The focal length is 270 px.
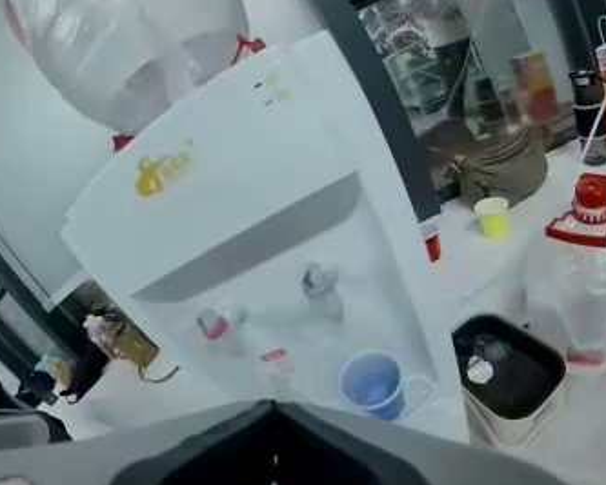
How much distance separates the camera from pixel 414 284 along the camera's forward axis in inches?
9.66

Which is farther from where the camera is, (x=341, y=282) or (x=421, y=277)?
(x=341, y=282)

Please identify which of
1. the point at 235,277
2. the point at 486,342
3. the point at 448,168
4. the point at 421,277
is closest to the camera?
the point at 421,277

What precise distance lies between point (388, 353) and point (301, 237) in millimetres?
175

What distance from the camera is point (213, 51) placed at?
223 millimetres

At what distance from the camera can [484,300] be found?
2.004ft

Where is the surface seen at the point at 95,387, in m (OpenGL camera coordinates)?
(-0.912, -0.636, -0.915)

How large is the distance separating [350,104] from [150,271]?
219 mm

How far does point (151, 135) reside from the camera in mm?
184

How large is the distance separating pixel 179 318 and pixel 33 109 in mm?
1090

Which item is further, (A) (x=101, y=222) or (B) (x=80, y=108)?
(B) (x=80, y=108)

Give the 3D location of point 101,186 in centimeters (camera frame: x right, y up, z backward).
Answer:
(-17.0, 5.2, -19.8)

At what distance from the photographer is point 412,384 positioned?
12.65 inches

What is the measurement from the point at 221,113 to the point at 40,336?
2088 mm

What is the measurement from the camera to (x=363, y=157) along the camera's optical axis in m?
0.197

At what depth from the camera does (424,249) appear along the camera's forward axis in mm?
233

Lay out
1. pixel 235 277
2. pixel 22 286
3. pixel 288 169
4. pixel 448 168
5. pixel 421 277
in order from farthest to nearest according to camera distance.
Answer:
pixel 22 286
pixel 448 168
pixel 235 277
pixel 421 277
pixel 288 169

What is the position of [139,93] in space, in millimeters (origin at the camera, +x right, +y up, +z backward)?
(-157, 152, -230)

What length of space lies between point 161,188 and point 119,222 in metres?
0.057

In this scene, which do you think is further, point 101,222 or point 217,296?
point 217,296

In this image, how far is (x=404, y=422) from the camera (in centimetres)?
32.8

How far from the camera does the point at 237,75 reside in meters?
0.172

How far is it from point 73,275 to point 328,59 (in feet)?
4.464
